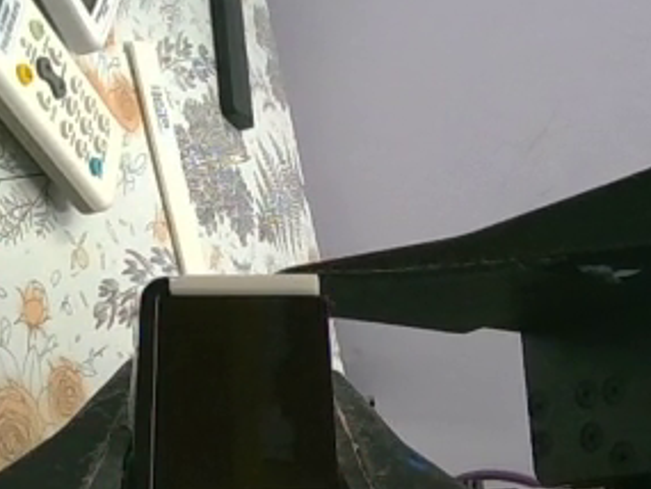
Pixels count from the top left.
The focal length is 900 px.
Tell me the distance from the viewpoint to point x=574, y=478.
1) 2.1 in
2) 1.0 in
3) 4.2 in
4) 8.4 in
4
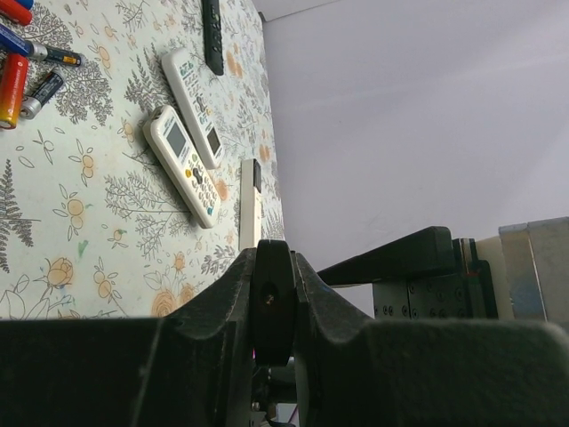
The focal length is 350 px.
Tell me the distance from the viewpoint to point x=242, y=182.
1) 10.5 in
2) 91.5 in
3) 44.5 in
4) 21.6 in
4
